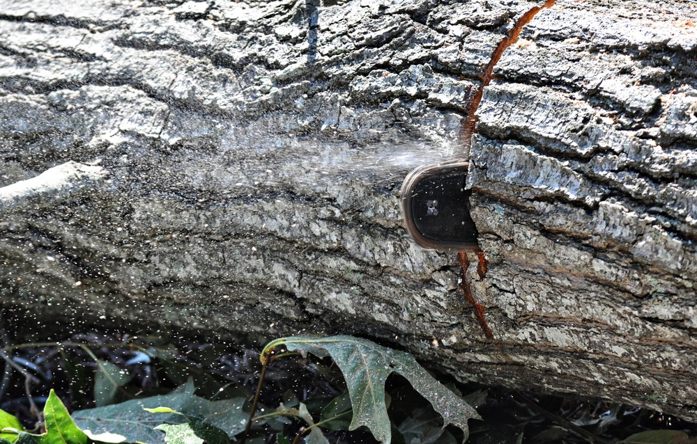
I'd like to know the width of the green leaf at (108, 382). Give it in cm.
Approximately 4.5 centimetres.
Please tell me the depth of the green leaf at (108, 382) as seen from the camera. Give it in cm.
Approximately 87.4 centimetres.
